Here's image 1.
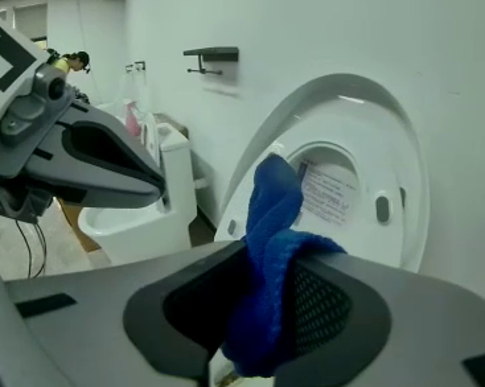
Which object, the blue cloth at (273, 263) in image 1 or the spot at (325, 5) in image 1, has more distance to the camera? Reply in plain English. Of the two, the blue cloth at (273, 263) in image 1 and the spot at (325, 5) in image 1, the farther is the spot at (325, 5) in image 1.
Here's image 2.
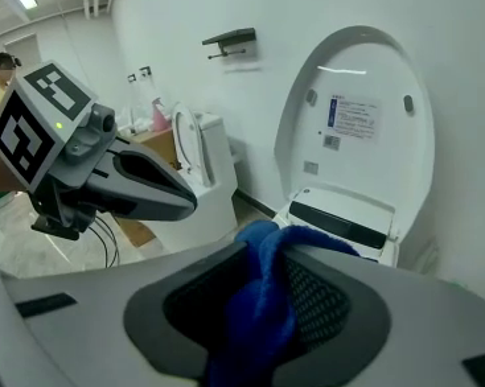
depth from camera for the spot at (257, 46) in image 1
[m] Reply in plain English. The estimated depth of the spot at (257, 46) in image 1 from the camera is 0.502 meters.
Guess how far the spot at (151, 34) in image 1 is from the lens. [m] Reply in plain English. From the lens, the spot at (151, 34) in image 1 is about 1.395 meters away.
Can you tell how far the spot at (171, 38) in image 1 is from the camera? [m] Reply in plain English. In camera coordinates, the spot at (171, 38) in image 1 has a depth of 1.037 meters.
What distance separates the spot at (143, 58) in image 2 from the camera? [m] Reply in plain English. The range from the camera to the spot at (143, 58) in image 2 is 1.977 meters.
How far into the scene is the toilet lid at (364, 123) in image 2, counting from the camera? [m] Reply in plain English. The toilet lid at (364, 123) in image 2 sits 0.441 meters from the camera.
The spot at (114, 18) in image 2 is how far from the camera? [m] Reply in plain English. Looking through the camera, the spot at (114, 18) in image 2 is about 2.526 meters away.
